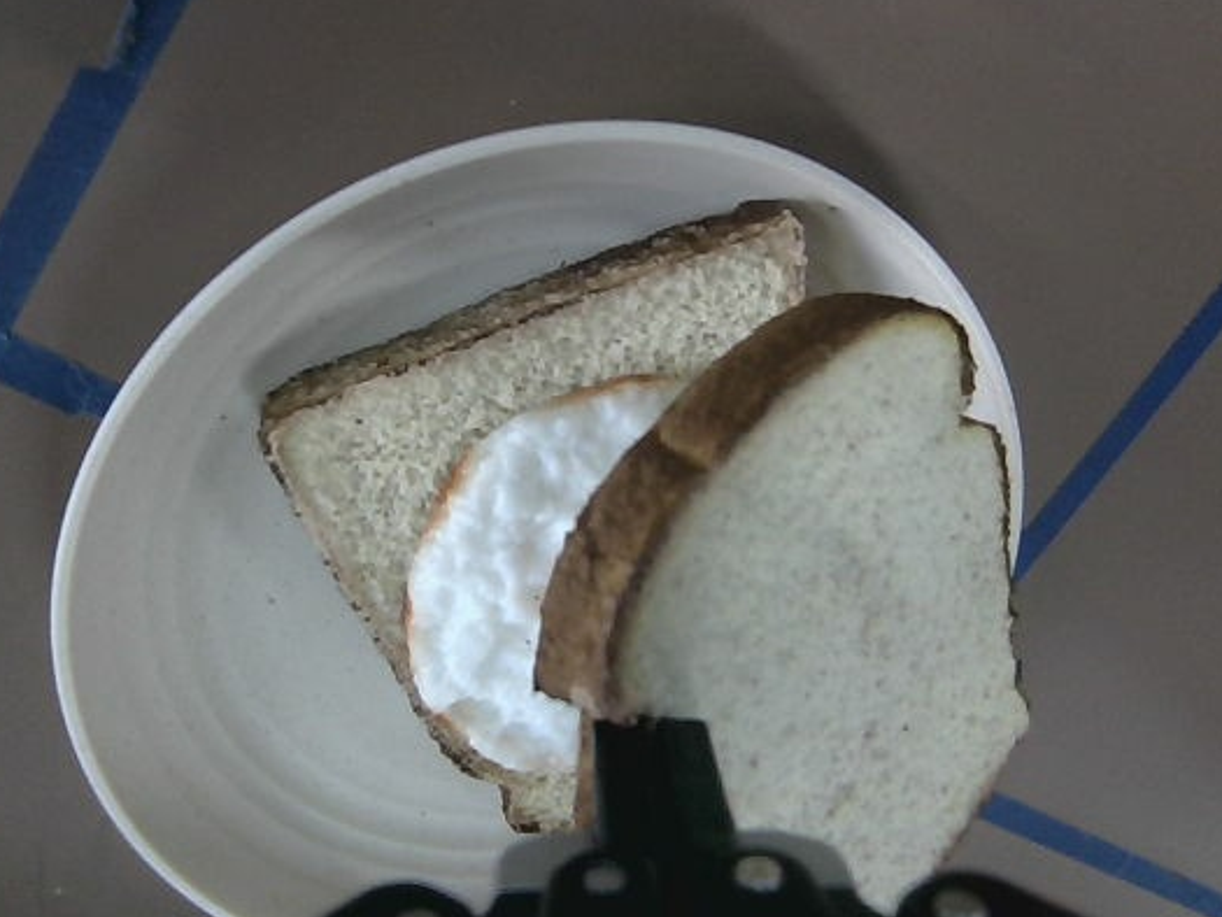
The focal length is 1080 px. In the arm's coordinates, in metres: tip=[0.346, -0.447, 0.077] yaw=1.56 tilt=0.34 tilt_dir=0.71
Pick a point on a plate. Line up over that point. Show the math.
Plate: at (250, 743)
Spot straight below the gripper: (563, 594)
Gap right in the image: about -0.065 m
Gap up in the image: about -0.038 m
Image right, in the arm's axes = (cos(yaw), sin(yaw)) = (cos(1.56), sin(1.56)) = (0.011, 1.000)
Image up, in the arm's axes = (-sin(yaw), cos(yaw)) = (-1.000, 0.011)
Move = gap right * image right + gap up * image up = -0.065 * (0.011, 1.000) + (-0.038) * (-1.000, 0.011) = (0.037, -0.065) m
Target = tip + move = (0.346, -0.447) + (0.037, -0.065) = (0.383, -0.512) m
Length of the move = sqrt(0.037^2 + (-0.065)^2) = 0.075 m
Lined up already (within 0.02 m)? 0.075 >= 0.02, so no
